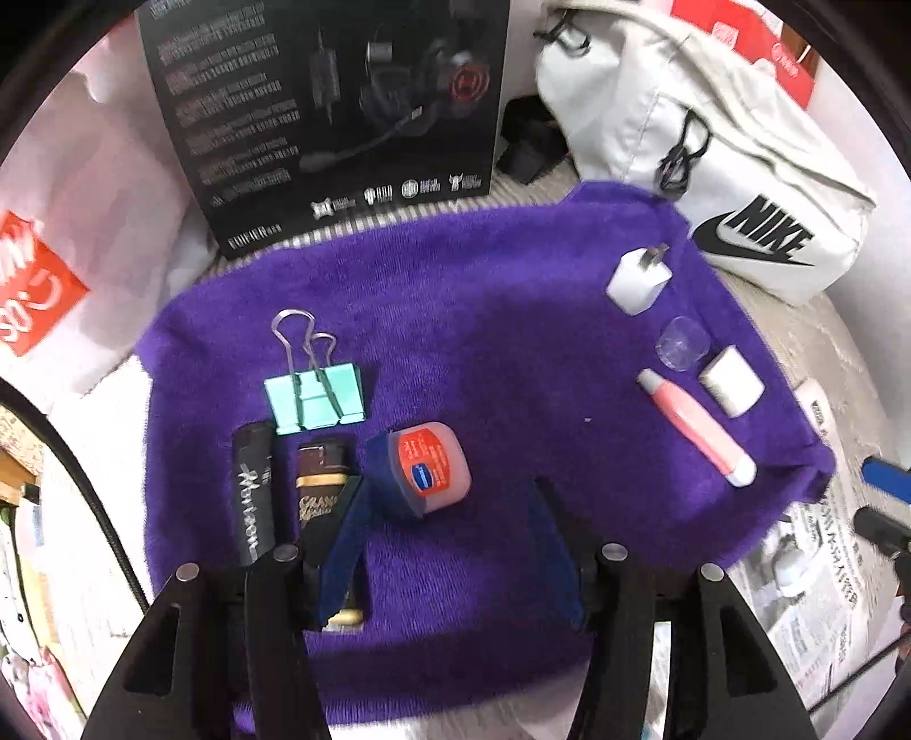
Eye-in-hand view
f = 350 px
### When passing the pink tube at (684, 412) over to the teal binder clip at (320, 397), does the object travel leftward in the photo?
yes

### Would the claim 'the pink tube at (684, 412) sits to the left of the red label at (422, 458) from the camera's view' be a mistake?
yes

